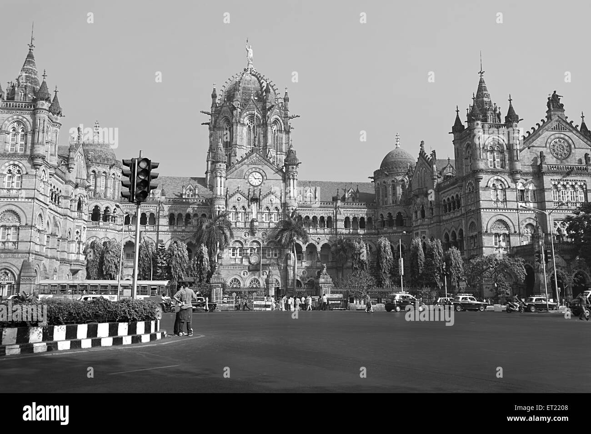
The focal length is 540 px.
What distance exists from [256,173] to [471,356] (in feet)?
217

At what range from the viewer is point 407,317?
31.6m

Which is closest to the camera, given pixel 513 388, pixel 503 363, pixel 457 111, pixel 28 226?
pixel 513 388

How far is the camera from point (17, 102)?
57.4 m

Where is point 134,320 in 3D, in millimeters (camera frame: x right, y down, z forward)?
(-4701, 3024, 15711)

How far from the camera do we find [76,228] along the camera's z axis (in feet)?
218

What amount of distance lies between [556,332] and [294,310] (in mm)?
33022

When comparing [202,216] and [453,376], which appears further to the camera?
[202,216]

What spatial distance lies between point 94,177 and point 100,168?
5.21 feet

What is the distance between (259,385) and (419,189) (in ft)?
223

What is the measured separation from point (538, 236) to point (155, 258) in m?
42.9

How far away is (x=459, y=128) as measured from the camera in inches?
2579

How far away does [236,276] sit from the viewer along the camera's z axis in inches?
2741

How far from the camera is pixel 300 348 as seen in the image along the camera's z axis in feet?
45.8

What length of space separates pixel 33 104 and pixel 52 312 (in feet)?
168

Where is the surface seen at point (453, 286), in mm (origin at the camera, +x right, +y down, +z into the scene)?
(17679, 7761, 60094)

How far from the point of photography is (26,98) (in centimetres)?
5875

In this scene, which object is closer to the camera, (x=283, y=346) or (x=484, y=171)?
(x=283, y=346)

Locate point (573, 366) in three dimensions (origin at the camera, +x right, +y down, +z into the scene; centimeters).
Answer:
(555, 299, 1073)

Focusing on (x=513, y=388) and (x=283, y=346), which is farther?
(x=283, y=346)

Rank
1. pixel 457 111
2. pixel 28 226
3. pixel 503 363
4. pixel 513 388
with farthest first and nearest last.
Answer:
pixel 457 111, pixel 28 226, pixel 503 363, pixel 513 388

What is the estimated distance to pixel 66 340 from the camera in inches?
528

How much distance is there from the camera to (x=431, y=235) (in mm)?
70875
